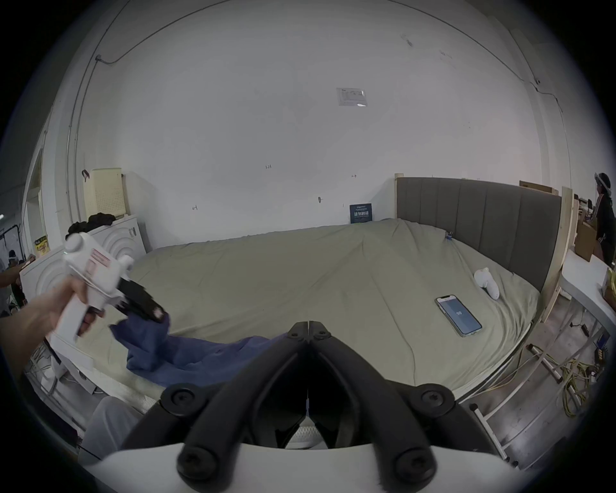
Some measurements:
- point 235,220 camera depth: 1.30 m
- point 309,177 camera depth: 1.24 m
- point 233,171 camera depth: 1.19 m
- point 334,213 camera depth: 1.33 m
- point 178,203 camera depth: 1.23 m
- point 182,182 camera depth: 1.17 m
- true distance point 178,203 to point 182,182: 0.18 m
